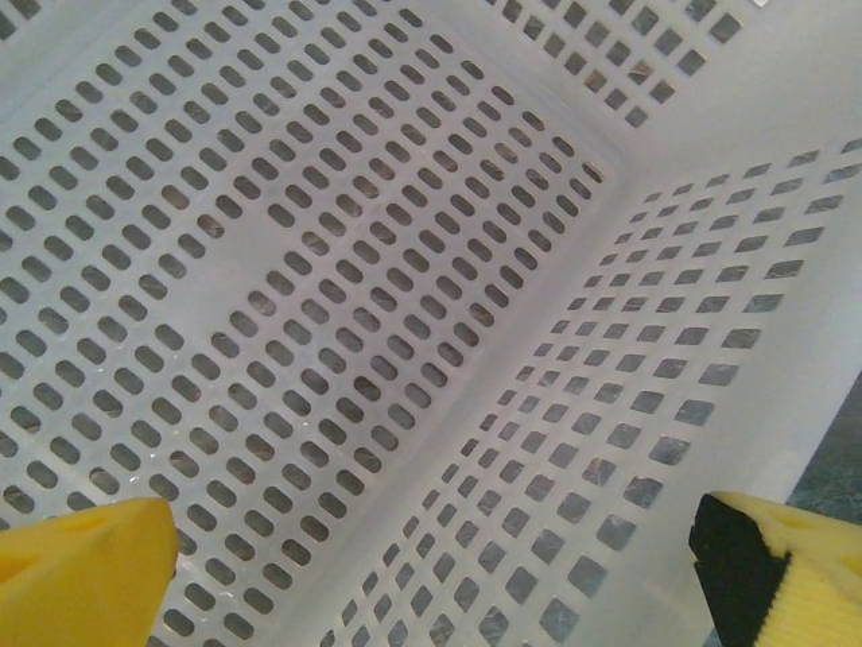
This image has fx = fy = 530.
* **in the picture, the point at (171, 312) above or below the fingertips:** above
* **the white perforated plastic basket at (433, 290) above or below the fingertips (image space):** above
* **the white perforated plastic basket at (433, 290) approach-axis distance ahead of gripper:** 0.115 metres
